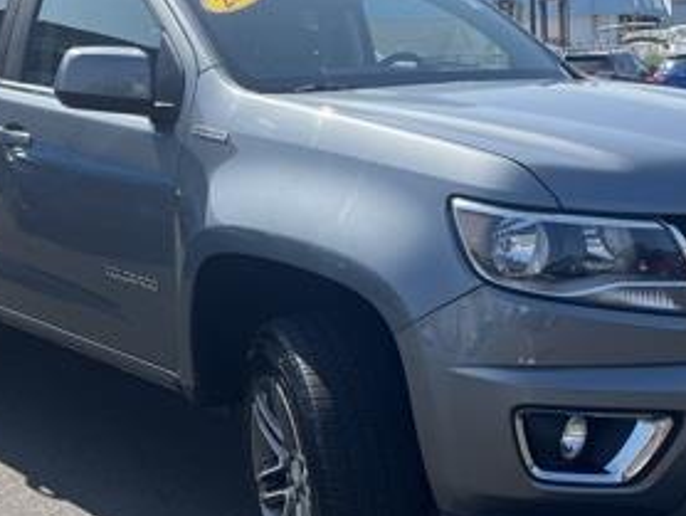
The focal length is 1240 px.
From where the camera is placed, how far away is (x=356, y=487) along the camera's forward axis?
3.05m

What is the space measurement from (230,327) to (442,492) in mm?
1075

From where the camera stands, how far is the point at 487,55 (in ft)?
14.8

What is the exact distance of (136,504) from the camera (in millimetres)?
4405

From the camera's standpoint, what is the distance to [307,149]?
3302 millimetres

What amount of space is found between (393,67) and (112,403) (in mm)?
2218

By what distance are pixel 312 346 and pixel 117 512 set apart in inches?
58.8

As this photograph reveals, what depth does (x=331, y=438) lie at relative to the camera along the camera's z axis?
3067 millimetres

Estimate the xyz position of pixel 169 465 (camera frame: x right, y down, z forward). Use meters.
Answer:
(-0.65, 0.78, 4.79)

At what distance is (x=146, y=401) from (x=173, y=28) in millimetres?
2182

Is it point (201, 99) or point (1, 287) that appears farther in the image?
point (1, 287)

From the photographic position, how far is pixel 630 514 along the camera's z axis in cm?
281

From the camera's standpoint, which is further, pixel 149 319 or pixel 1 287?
pixel 1 287

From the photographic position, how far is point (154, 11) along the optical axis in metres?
3.98

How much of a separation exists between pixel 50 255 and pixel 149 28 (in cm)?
85

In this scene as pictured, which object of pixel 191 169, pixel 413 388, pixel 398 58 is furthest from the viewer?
pixel 398 58

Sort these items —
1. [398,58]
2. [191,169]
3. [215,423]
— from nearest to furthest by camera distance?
[191,169], [398,58], [215,423]

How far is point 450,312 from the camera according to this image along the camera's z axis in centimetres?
284

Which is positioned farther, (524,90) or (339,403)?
(524,90)

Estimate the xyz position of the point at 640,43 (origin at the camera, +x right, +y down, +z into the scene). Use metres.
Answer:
(13.06, -9.42, 53.68)

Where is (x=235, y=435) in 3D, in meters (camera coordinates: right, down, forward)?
(-0.43, 0.71, 5.10)

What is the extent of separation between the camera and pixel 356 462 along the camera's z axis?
3042 millimetres

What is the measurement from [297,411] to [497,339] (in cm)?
66
